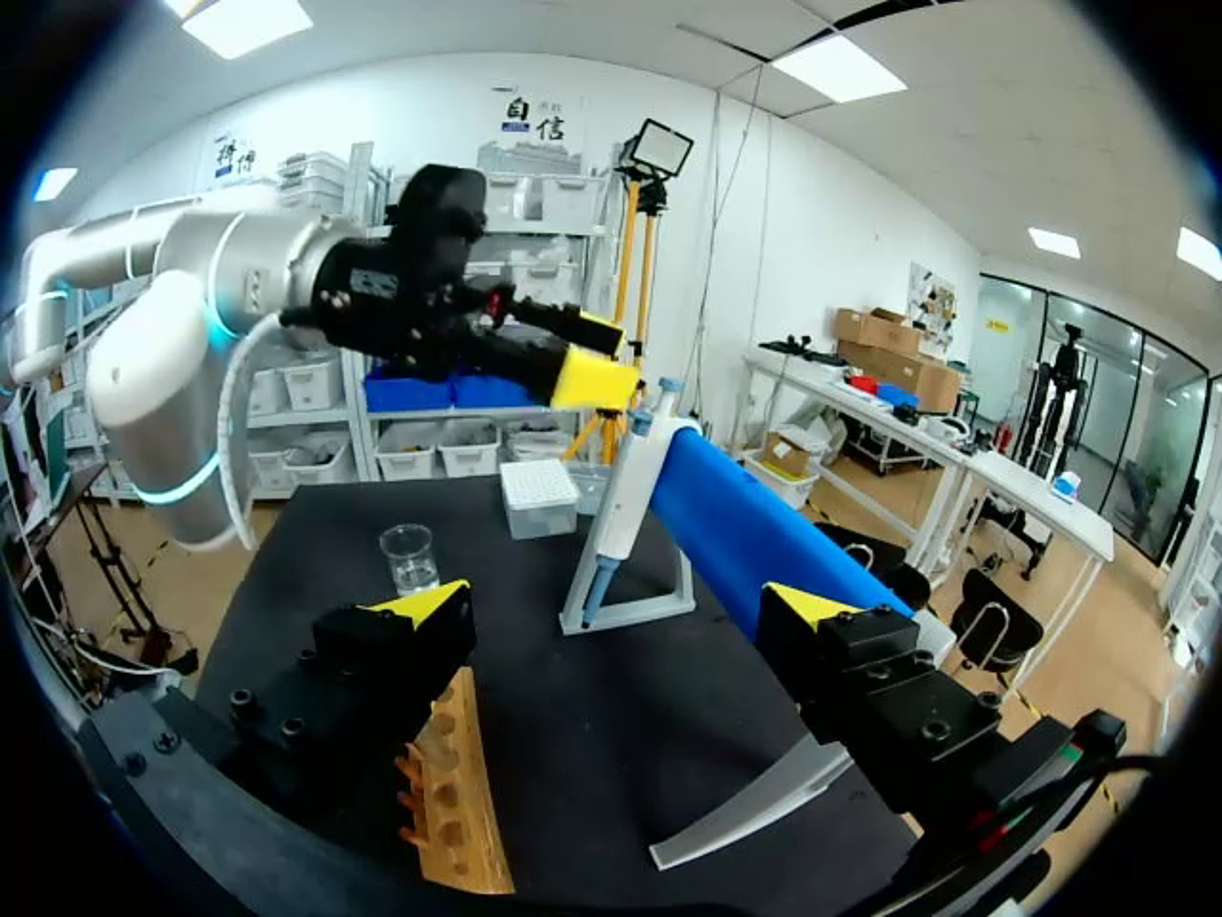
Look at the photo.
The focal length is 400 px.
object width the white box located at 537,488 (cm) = 11.0
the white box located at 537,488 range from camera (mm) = 597
